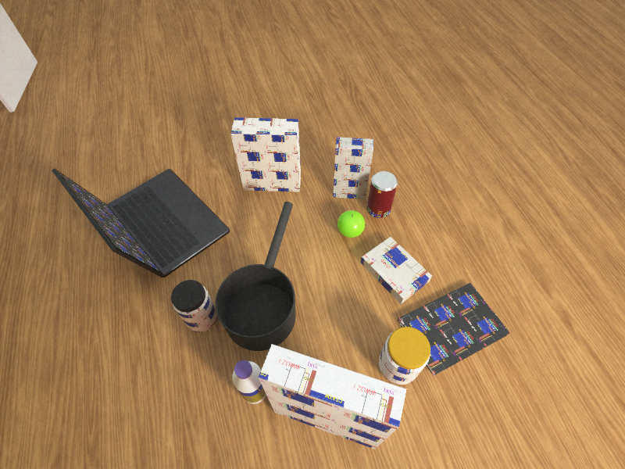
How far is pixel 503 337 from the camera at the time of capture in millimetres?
895

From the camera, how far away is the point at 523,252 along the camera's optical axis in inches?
40.10

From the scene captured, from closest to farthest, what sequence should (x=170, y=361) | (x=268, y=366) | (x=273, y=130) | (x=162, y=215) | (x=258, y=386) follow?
(x=268, y=366) < (x=258, y=386) < (x=170, y=361) < (x=273, y=130) < (x=162, y=215)

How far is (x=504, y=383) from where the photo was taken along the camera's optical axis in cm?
84.0

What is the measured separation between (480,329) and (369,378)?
42.8 centimetres

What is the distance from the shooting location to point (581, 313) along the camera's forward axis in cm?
92.5

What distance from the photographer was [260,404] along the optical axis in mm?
821

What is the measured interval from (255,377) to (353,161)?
562 millimetres

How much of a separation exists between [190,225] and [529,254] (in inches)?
34.79

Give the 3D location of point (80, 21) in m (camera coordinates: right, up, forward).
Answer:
(-0.968, 0.890, 1.662)

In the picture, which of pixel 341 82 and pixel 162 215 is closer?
pixel 162 215

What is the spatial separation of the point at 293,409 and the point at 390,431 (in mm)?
198

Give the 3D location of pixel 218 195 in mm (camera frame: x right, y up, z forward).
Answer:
(-268, 112, 1134)

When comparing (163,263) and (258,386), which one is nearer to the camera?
(258,386)

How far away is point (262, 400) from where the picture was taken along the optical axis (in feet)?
2.708

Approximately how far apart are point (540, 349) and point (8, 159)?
1.552m

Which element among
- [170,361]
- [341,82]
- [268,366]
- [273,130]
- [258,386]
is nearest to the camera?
[268,366]

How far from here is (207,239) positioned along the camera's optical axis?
1035 millimetres

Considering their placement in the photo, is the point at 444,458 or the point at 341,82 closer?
the point at 444,458

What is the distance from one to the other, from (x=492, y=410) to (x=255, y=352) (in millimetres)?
507

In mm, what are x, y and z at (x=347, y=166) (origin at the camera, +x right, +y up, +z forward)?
(89, 173, 1018)

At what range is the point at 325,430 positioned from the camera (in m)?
0.783

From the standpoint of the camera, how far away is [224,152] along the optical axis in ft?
4.026
